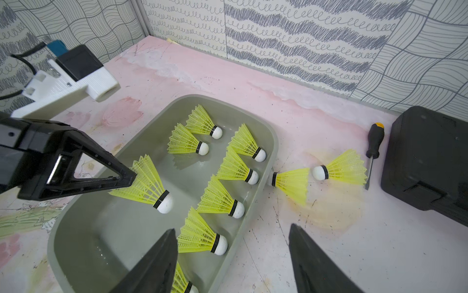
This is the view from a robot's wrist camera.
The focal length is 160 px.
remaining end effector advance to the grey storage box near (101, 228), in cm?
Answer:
13.1 centimeters along the approach axis.
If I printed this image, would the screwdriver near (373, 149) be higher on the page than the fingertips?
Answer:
Yes.
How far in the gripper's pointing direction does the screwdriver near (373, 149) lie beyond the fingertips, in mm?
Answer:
Approx. 237 millimeters.
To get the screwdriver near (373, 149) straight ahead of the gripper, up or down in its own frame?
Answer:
Shift down.
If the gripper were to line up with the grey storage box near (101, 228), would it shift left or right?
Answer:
Easy: left.
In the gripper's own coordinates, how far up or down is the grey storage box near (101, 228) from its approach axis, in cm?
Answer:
Go 16.6 centimeters down.
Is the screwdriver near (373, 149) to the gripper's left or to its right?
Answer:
Right!
